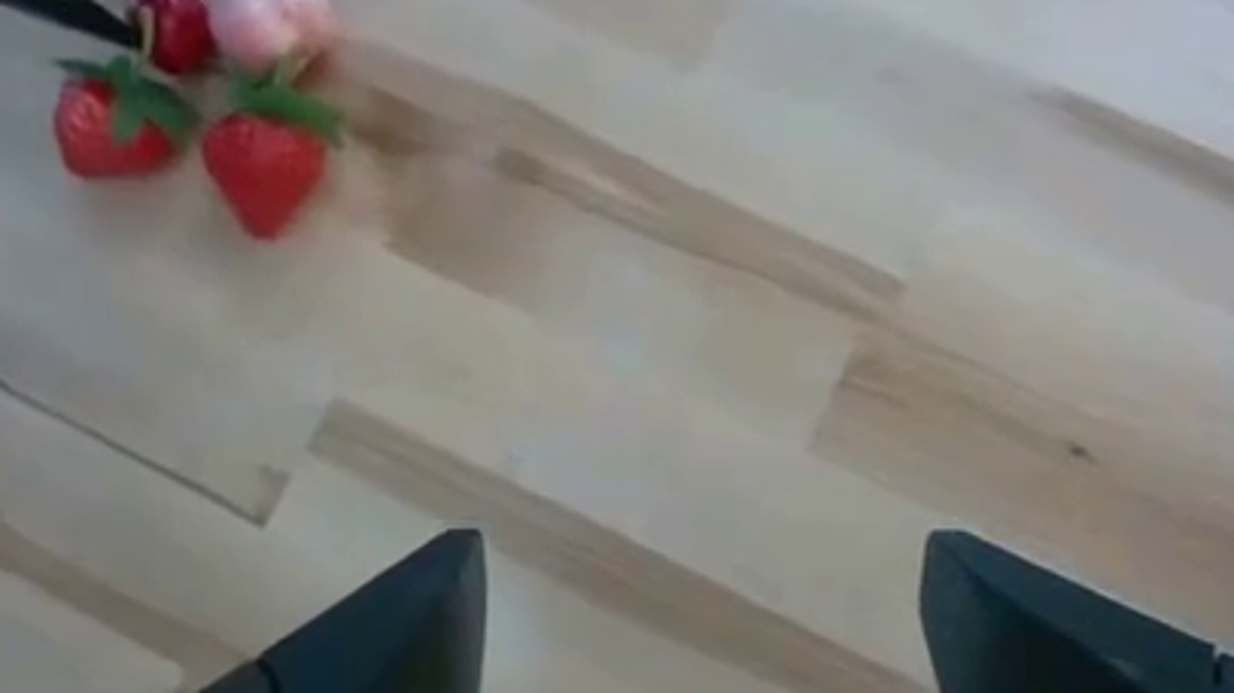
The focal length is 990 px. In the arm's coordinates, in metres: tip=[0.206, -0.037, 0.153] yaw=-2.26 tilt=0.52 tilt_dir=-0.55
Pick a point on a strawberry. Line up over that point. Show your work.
Strawberry: pixel (126, 117)
Spot straight below the gripper: (724, 568)
Gap right in the picture ≈ -0.165 m
Gap up in the picture ≈ 0.125 m
Picture right, in the arm's axes = (cos(yaw), sin(yaw)) = (cos(-2.26), sin(-2.26)) = (-0.636, -0.772)
Picture up, in the arm's axes = (-sin(yaw), cos(yaw)) = (0.772, -0.636)
Move = gap right × picture right + gap up × picture up = -0.165 × (-0.636, -0.772) + 0.125 × (0.772, -0.636) = (0.201, 0.048) m
Goal = tip + move = (0.206, -0.037) + (0.201, 0.048) = (0.407, 0.011) m
Distance to move = √(0.201² + 0.048²) = 0.207 m
Lined up before the move (within 0.02 m)? 0.207 ≥ 0.02, so no
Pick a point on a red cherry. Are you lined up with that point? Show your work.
Red cherry: pixel (165, 10)
Spot straight below the gripper: (724, 568)
Gap right in the picture ≈ -0.157 m
Gap up in the picture ≈ 0.158 m
Picture right, in the arm's axes = (cos(yaw), sin(yaw)) = (cos(-2.26), sin(-2.26)) = (-0.636, -0.772)
Picture up, in the arm's axes = (-sin(yaw), cos(yaw)) = (0.772, -0.636)
Move = gap right × picture right + gap up × picture up = -0.157 × (-0.636, -0.772) + 0.158 × (0.772, -0.636) = (0.222, 0.021) m
Goal = tip + move = (0.206, -0.037) + (0.222, 0.021) = (0.428, -0.016) m
Distance to move = √(0.222² + 0.021²) = 0.223 m
Lined up (within 0.02 m)? 0.223 ≥ 0.02, so no
